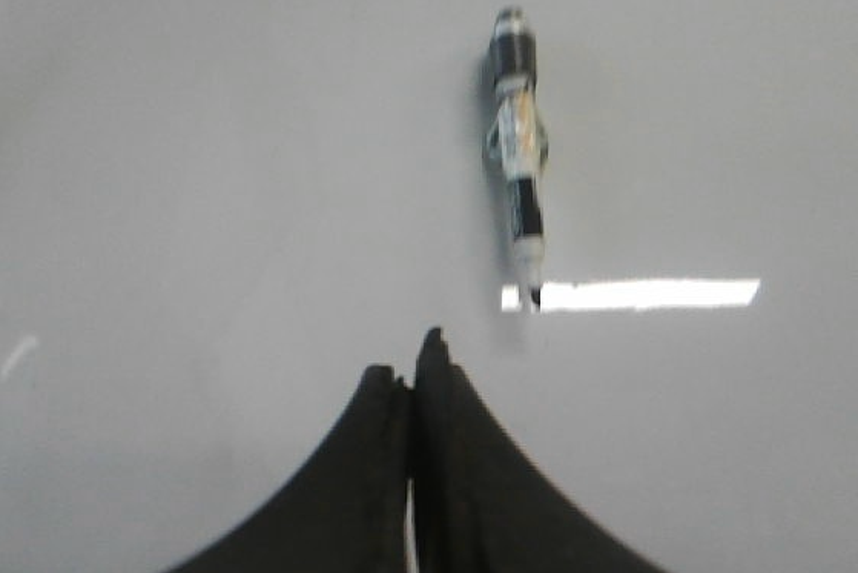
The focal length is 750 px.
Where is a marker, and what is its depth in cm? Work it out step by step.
Position in the image: (516, 139)
Edge pixels: (516, 8), (516, 269)
Size in the image = 269 − 8 = 261 px
True size ≈ 11.9 cm
Distance from the camera = focal length × true size / size in the image = 750 × 11.9 / 261 = 34.2 cm
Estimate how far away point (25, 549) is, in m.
0.349
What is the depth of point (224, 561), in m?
0.061
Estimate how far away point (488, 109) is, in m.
0.366
